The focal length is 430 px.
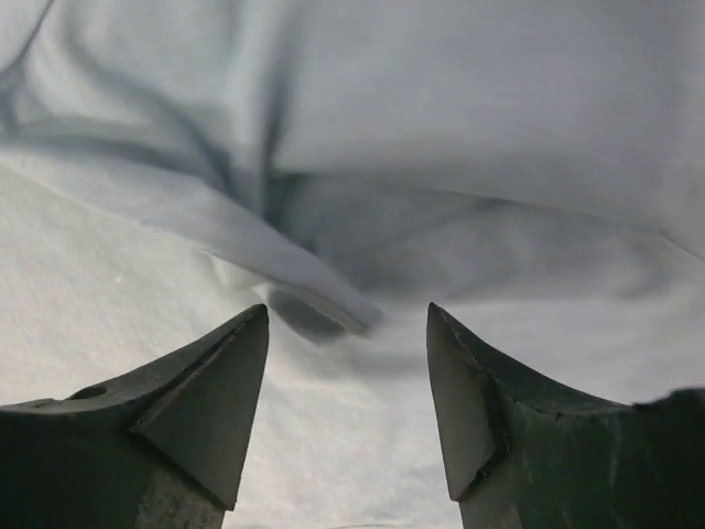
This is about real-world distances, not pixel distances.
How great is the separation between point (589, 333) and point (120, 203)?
0.564 ft

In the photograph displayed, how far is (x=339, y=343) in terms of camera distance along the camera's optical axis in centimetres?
17.5

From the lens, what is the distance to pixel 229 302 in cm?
16.3

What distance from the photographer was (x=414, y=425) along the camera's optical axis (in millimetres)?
199

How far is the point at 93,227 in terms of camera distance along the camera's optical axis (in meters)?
0.151

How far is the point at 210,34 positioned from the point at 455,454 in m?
0.126

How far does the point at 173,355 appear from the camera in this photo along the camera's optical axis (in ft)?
0.323

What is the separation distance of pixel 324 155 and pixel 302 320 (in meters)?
0.061

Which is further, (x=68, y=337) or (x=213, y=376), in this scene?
(x=68, y=337)

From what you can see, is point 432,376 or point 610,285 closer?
point 432,376

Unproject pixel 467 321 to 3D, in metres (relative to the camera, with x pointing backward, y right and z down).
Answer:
(-0.169, 0.041, 0.023)

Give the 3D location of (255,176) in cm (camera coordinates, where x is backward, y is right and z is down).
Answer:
(-12.7, -3.1, -2.5)

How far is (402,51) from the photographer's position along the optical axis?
12.2 centimetres

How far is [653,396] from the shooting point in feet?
0.609

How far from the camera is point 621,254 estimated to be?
5.98 inches

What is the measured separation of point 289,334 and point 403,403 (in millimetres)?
61

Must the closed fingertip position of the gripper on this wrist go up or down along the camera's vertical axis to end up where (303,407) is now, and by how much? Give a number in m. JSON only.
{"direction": "down", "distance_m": 0.047}

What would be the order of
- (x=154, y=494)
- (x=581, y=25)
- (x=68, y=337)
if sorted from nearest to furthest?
(x=154, y=494), (x=581, y=25), (x=68, y=337)

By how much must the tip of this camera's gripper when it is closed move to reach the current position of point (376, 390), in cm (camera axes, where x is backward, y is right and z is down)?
(-3.9, 1.2, 3.7)

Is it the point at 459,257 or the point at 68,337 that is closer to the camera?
the point at 459,257

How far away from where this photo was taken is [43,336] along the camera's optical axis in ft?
0.579

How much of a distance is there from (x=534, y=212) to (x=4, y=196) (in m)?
0.180

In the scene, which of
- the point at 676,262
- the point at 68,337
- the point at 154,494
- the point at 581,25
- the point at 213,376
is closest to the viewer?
the point at 154,494

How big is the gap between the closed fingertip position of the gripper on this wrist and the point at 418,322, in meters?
0.034

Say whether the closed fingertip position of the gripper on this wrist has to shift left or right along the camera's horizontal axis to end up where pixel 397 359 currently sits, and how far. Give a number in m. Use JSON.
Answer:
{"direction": "right", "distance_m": 0.020}

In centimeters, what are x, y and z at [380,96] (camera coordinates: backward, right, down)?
(-12.7, 0.6, -4.9)

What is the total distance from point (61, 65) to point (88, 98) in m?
0.010
